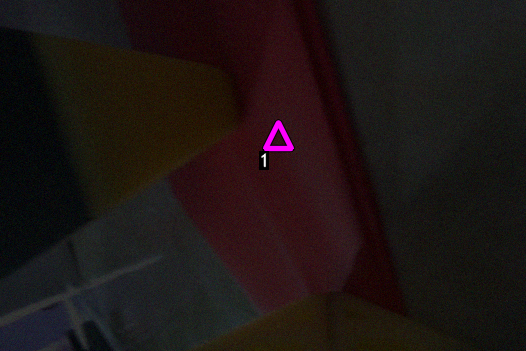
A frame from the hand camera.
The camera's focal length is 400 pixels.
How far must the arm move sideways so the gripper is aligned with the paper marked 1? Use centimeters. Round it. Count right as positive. -1
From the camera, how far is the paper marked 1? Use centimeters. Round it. 9
